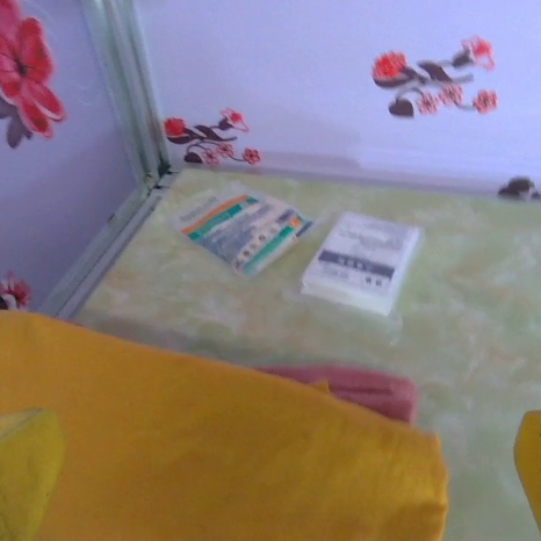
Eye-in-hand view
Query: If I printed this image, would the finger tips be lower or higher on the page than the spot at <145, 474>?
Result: higher
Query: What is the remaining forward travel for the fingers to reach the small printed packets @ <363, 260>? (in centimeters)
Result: 23.8cm
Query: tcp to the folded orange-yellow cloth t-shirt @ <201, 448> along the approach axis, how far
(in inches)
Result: 2.9in
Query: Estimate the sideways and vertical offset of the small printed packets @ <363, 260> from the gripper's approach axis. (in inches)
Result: 2.2in right, 3.8in down
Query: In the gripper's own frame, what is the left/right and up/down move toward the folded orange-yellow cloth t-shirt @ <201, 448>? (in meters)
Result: 0.040m left, 0.106m down
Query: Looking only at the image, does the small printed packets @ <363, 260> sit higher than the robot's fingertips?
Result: yes
